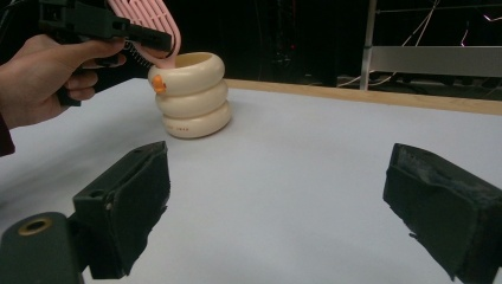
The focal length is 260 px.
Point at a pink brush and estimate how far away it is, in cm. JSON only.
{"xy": [147, 13], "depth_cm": 33.2}
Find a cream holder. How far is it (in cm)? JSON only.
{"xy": [191, 88], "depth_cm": 31.8}
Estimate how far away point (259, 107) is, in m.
0.426
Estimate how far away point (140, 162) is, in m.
0.075
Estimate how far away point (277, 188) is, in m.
0.256
